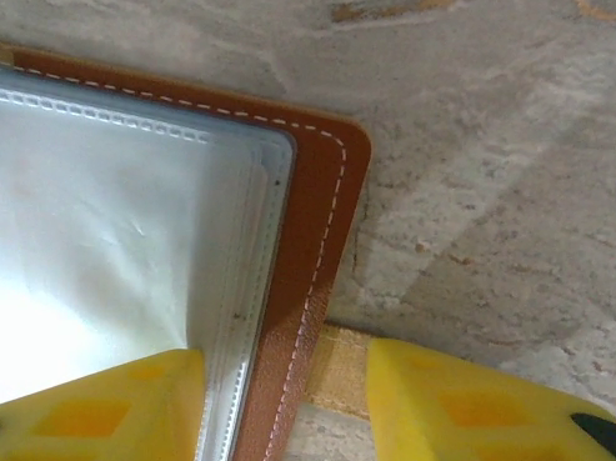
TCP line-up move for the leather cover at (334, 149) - Right: 0.8 centimetres, then up: 4.3 centimetres
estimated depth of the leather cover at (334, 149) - 7.8 centimetres
